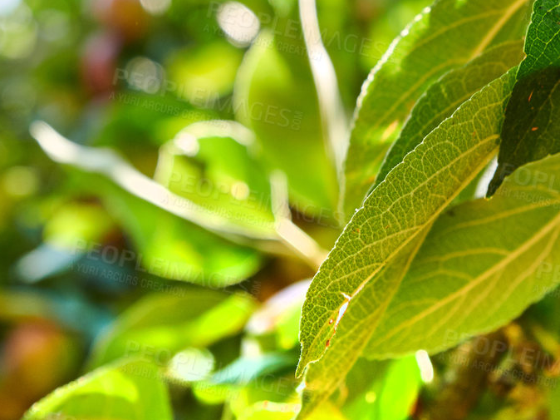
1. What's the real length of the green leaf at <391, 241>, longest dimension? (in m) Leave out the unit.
0.091
